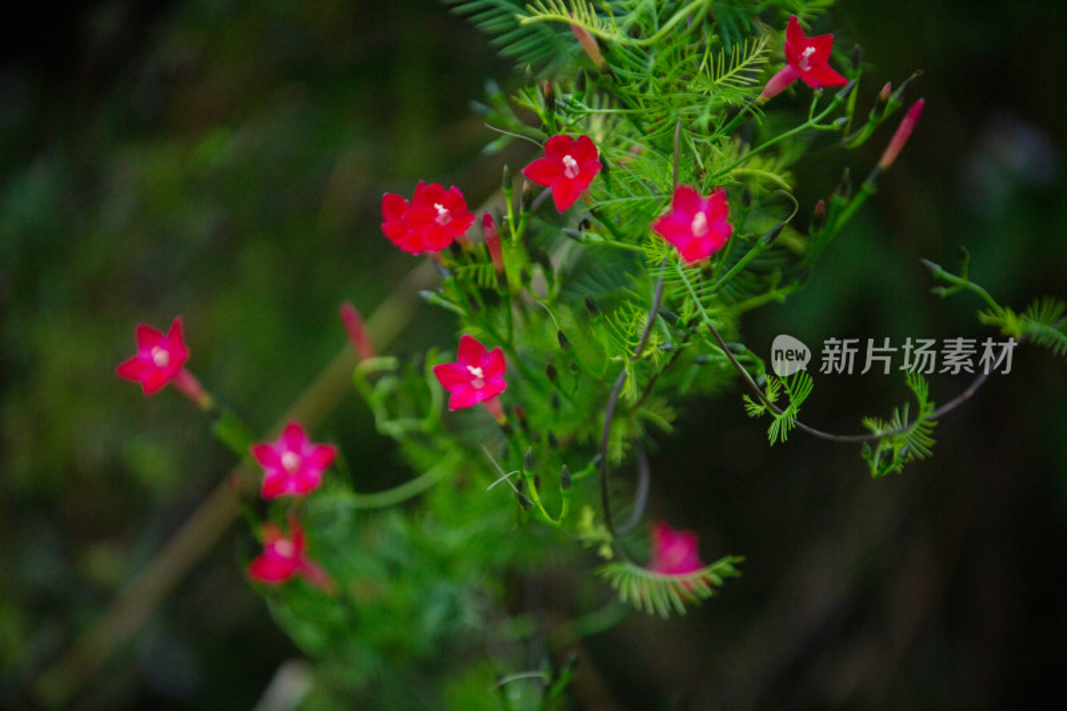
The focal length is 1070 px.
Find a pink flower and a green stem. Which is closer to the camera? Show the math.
Pink flower: pixel (163, 363), depth ~ 31.4 cm
Green stem: pixel (783, 135), depth ~ 23.7 cm
Depths: 23.7 < 31.4
Closer: green stem
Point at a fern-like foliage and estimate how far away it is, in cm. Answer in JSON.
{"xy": [667, 586], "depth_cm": 27.4}
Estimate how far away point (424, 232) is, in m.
0.259
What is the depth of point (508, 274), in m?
0.272
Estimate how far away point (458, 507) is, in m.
0.364
